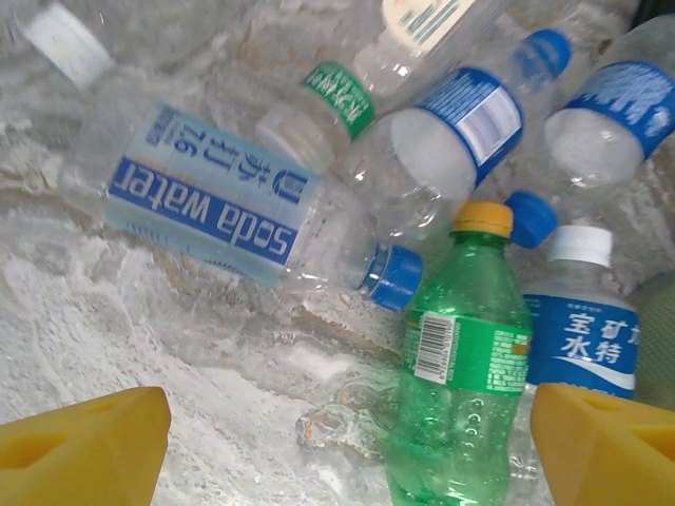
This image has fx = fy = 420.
Depth of the green bottle at (464, 358) from the viewer? Tell me briefly.

Approximately 188 mm.

How far is the green bottle at (464, 358) from the point at (558, 456)? Tell me briefly.

Close to 107 mm.

What's the depth of the point at (276, 245) in this frame? Tell me briefly.

About 175 mm from the camera.

How far away from the viewer does the point at (563, 362) sit? Tell me briefly.

Estimated at 202 mm.

Report the depth value at the point at (166, 466). Answer in a sentence.

The point at (166, 466) sits about 211 mm away.

What depth would a depth sensor at the camera report for the point at (426, 481)? Tell me briefly.

Approximately 187 mm.

What's the as-the-crow-flies distance from the point at (580, 309) to the point at (426, 481)? Tell me briefly.

111 mm or so.

What's the z-distance of the point at (364, 296) from the camera? Tell me briefly.

Depth: 210 mm.

